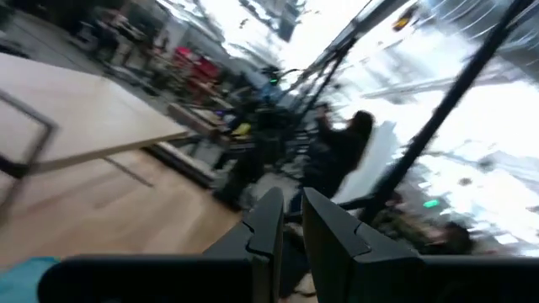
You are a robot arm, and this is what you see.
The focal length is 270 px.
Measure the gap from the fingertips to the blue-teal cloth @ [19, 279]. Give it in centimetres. 27.1 cm
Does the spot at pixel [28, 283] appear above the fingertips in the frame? no
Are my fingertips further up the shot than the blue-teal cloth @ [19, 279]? yes
